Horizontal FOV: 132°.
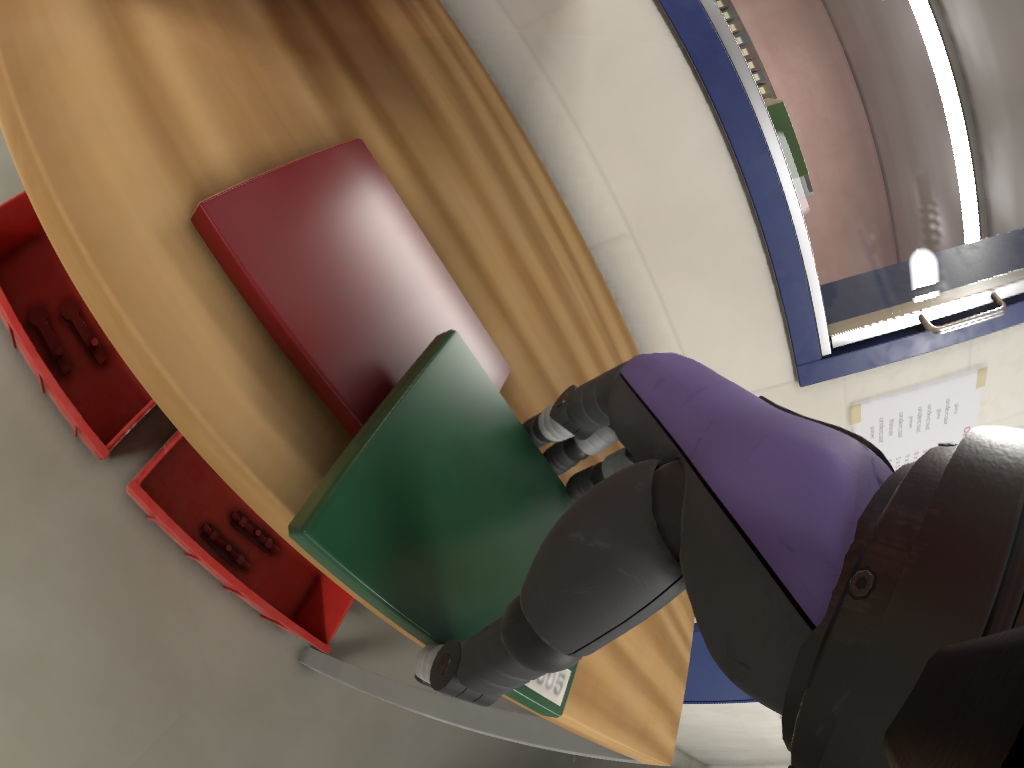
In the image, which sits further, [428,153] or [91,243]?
[428,153]

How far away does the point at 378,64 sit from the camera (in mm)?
226

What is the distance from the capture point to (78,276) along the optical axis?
95 mm

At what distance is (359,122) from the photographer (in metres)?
0.20

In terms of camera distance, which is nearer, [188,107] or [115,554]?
[188,107]

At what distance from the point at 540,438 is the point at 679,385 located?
99 mm

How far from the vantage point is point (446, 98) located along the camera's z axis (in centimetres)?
28.5

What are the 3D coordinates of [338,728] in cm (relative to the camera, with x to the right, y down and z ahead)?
(-39.4, 78.2, 74.7)

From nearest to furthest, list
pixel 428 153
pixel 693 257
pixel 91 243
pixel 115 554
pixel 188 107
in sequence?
1. pixel 91 243
2. pixel 188 107
3. pixel 428 153
4. pixel 693 257
5. pixel 115 554

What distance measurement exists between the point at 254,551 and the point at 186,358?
828 mm

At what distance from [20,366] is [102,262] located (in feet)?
2.57

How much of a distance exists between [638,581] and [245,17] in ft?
0.92

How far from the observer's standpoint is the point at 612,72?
13.74 inches

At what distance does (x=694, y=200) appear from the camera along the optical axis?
40.5 cm

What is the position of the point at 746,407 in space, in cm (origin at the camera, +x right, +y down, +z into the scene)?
(4.5, 0.5, 7.8)

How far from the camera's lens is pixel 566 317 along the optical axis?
0.36m

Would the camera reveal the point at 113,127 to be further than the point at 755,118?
No

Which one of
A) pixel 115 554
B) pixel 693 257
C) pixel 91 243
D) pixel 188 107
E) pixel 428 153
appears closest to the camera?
pixel 91 243

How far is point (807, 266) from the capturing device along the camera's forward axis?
0.40 metres

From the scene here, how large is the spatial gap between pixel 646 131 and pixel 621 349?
0.748ft

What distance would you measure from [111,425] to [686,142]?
95.2 cm

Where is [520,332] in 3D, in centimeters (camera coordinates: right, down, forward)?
(0.6, -3.4, 29.0)

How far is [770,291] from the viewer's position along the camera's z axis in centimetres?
43.3
